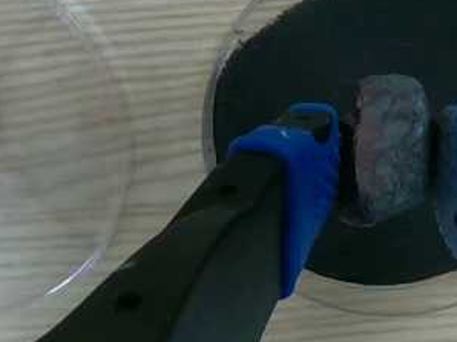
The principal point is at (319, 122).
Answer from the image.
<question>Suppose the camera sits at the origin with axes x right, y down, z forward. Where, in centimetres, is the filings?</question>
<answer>(2.8, -2.1, 14.5)</answer>
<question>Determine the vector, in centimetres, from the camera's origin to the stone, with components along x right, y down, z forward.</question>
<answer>(1.4, 0.5, 12.4)</answer>
